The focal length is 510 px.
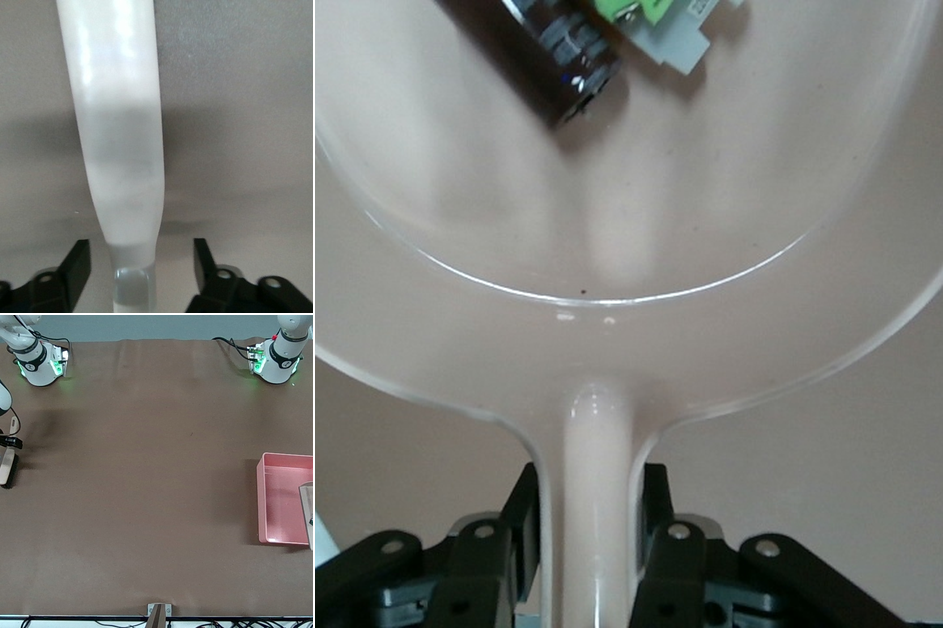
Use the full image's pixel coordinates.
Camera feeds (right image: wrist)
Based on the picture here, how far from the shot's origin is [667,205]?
0.176 metres

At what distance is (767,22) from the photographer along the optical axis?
0.510 ft

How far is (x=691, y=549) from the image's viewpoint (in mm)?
110

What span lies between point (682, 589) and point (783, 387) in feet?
0.220

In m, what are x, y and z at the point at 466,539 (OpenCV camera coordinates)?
(-0.037, 0.051, 0.114)

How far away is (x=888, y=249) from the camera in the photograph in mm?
146

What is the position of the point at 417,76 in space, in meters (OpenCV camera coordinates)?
(-0.068, -0.076, 0.162)

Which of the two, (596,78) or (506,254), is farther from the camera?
(506,254)

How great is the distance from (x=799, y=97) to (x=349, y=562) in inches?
6.89

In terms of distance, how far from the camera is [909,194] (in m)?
0.147

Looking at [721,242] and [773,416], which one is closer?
[721,242]

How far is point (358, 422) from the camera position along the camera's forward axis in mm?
425

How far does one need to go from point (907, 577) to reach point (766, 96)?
1.775 feet

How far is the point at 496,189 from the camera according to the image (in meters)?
0.175

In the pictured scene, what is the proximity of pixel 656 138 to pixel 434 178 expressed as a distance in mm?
77

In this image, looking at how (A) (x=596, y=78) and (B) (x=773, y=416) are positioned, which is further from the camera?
(B) (x=773, y=416)

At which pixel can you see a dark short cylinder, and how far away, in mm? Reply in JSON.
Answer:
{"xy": [553, 59], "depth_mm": 155}

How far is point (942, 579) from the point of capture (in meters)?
0.510
